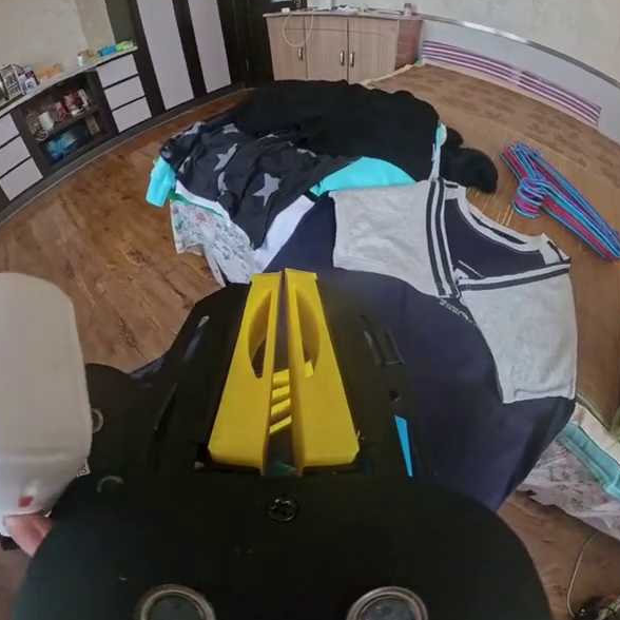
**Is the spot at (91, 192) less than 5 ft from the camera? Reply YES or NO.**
NO.

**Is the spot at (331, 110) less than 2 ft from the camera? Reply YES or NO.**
NO.

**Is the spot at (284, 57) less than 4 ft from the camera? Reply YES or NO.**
NO.

